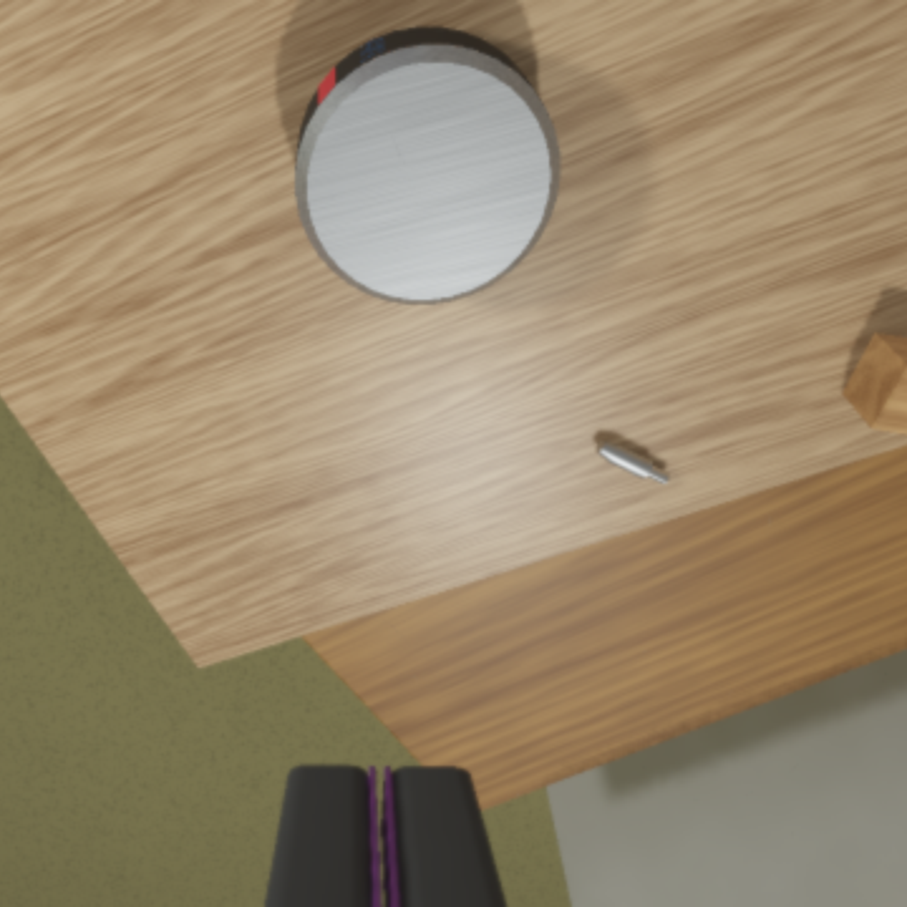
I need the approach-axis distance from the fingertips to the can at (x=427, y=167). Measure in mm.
Approximately 240 millimetres.
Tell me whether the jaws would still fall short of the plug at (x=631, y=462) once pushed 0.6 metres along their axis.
Nope
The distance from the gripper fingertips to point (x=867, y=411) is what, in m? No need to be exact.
I estimate 0.34 metres.
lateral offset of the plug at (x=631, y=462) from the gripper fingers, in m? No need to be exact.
Best guess: 0.12 metres right.
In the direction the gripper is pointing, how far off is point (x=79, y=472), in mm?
Point (x=79, y=472) is 275 millimetres ahead.
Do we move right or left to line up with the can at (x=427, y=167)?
Should be right.
